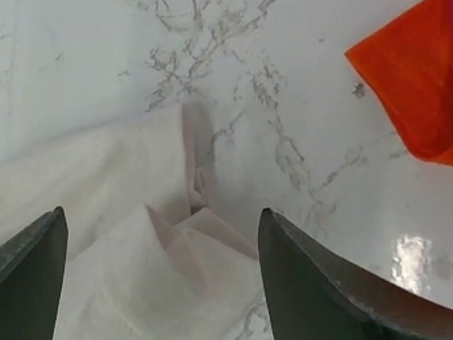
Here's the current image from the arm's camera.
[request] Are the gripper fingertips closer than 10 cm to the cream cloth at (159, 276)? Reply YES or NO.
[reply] YES.
